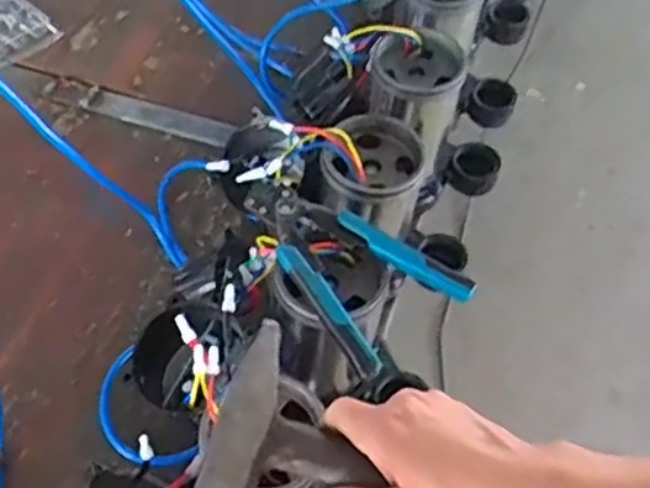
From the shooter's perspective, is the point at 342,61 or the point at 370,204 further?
the point at 342,61

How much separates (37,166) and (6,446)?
36.1 cm

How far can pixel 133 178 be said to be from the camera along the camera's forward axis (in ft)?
2.875

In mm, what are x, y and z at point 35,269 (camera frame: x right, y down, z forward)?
(-315, 28, 796)

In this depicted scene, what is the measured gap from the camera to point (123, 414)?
69.1 centimetres

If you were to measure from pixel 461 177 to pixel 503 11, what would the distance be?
0.958 ft

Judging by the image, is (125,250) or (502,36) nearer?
(125,250)

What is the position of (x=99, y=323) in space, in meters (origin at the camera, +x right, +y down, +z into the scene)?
(-0.233, 0.082, 0.758)

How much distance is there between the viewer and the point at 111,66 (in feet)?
3.332

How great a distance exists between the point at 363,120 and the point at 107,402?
35.4cm

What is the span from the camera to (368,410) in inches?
16.90

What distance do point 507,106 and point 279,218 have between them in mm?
448

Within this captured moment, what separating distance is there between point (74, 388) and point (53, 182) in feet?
0.925

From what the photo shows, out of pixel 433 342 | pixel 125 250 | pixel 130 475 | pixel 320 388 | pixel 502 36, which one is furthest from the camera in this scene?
pixel 433 342

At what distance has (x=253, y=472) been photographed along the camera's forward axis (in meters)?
0.435

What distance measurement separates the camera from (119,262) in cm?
81.1

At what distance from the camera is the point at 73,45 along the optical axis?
1011 millimetres

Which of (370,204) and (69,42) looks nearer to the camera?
(370,204)

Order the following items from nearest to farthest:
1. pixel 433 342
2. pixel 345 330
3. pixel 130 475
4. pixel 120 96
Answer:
pixel 345 330 → pixel 130 475 → pixel 120 96 → pixel 433 342

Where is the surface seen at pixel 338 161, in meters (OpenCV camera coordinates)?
(0.011, -0.072, 0.665)

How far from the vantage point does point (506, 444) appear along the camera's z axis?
406mm

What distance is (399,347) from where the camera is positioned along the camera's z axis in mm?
1599

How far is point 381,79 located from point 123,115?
365 millimetres
